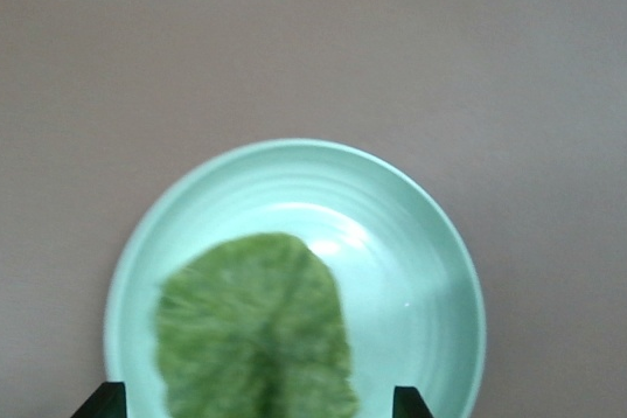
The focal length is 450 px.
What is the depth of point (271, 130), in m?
0.272
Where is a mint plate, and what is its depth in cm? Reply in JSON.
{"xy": [431, 300], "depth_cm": 27.2}
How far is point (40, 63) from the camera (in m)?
0.249
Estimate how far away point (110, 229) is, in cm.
24.7
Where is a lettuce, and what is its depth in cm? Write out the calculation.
Position in the image: (255, 343)
Endpoints: (165, 398), (350, 360)
Size in pixels = sqrt((350 - 165)**2 + (398 - 360)**2) = 189 px
True size ~ 10.0 cm
Distance = focal length * true size / size in pixels = 450 * 10.0 / 189 = 23.8 cm
